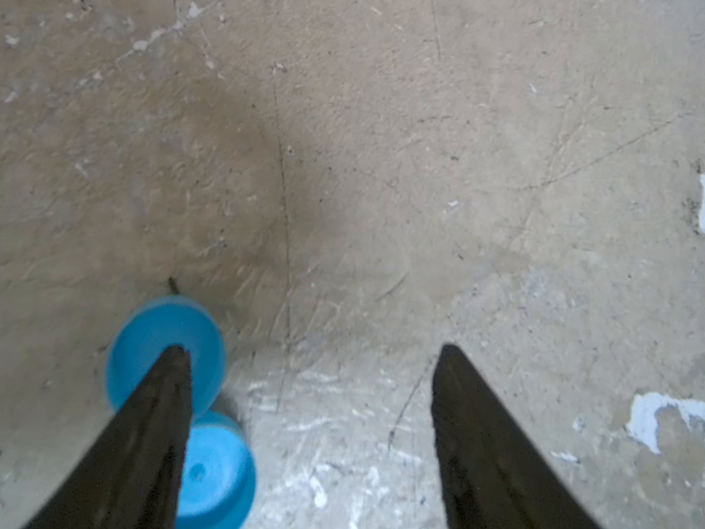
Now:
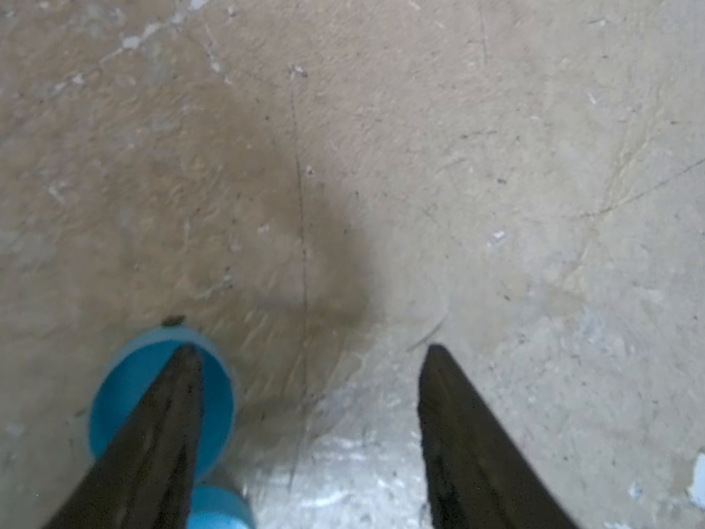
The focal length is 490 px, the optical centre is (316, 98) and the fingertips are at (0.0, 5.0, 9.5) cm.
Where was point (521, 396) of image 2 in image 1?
[475, 341]
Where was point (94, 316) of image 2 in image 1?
[112, 269]
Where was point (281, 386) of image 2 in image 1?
[268, 328]
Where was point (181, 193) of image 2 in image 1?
[183, 168]
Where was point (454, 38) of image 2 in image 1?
[411, 38]
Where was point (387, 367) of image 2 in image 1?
[358, 314]
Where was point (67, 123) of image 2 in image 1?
[89, 111]
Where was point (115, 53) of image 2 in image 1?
[127, 54]
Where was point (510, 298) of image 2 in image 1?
[464, 257]
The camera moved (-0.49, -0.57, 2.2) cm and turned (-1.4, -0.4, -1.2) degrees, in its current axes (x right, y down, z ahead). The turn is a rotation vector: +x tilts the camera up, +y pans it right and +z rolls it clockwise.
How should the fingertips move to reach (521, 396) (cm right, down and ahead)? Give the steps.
Same point in image 1: (475, 341)
Lens distortion: small
Corrected for the turn = (475, 341) rotated by (1.4, 0.4, 1.2) degrees = (472, 330)
Parallax in y = 330 - 396 = -66 px
Pixels from centre = 330 - 98 = 232 px
Depth = (focal length × move down - pixels from centre × move ahead) / parallax = (490 × (-0.57) - 232 × 2.2) / (-66) = (-279.3 - 510.4) / (-66) = -789.7 / (-66) = 12.0 cm
Right of the camera ≈ 5.0 cm
Down from the camera ≈ 6.9 cm
Offset = (right, down, depth) - fingertips = (5.0, 6.9, 12.0) - (0.0, 5.0, 9.5) = (5.0, 1.9, 2.5) cm
Would the fingertips close on that exact spot? no
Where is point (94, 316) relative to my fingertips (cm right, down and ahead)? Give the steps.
Same point in image 1: (112, 269)
Lens distortion: small
Corrected for the turn = (112, 269) rotated by (1.4, 0.4, 1.2) degrees = (114, 251)
Parallax in y = 251 - 316 = -65 px
Pixels from centre = 251 - 98 = 153 px
Depth = (focal length × move down - pixels from centre × move ahead) / parallax = (490 × (-0.57) - 153 × 2.2) / (-65) = (-279.3 - 336.6) / (-65) = -615.9 / (-65) = 9.5 cm
Right of the camera ≈ -4.3 cm
Down from the camera ≈ 4.0 cm
Offset = (right, down, depth) - fingertips = (-4.3, 4.0, 9.5) - (0.0, 5.0, 9.5) = (-4.3, -1.0, 0.0) cm
Would the fingertips close on that exact spot? maybe
